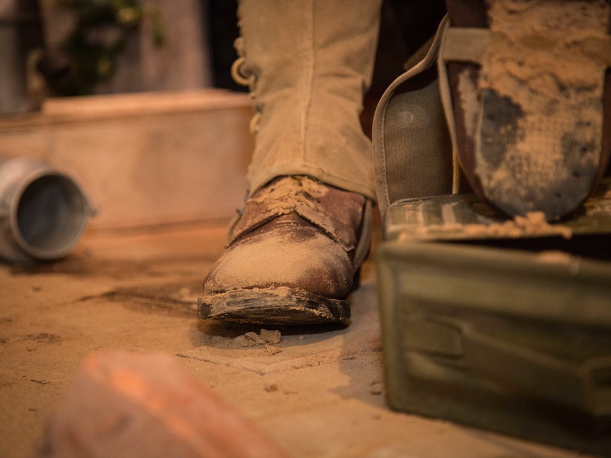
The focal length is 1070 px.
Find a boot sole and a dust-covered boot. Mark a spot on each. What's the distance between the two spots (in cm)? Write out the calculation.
Boot sole: pixel (273, 306), depth ≈ 72.9 cm
Dust-covered boot: pixel (291, 255), depth ≈ 75.9 cm
Difference in the image plane ≈ 3.6 cm
Depth difference = 75.9 − 72.9 = 3.0 cm
Straight-line distance = √(difference in the image plane² + depth difference²) = √(3.6² + 3.0²) = 4.7 cm
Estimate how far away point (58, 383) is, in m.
0.712
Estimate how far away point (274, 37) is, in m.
0.894
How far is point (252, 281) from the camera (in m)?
0.744
